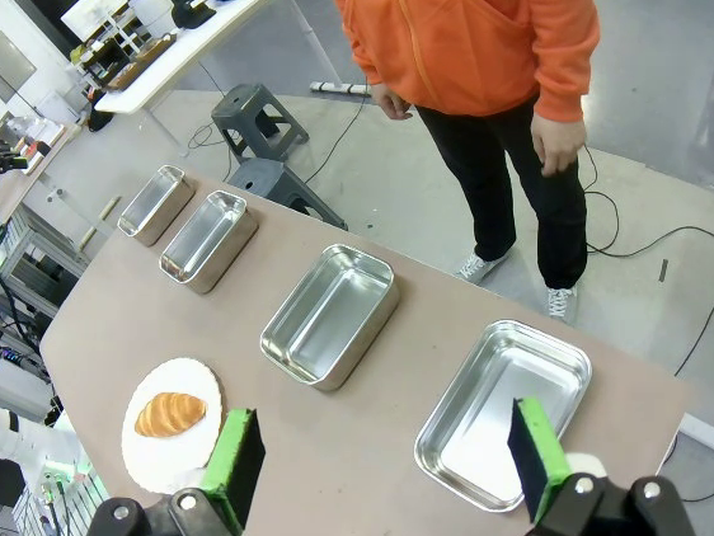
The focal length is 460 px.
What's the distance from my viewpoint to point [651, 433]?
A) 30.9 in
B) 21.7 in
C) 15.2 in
C) 15.2 in
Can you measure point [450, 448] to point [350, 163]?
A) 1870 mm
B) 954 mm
A) 1870 mm
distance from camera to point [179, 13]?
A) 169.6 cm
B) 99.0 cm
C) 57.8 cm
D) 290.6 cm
A) 169.6 cm
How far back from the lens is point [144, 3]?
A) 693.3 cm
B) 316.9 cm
B) 316.9 cm
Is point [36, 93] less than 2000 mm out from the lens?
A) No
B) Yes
A) No
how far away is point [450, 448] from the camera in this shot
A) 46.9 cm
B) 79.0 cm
A) 46.9 cm
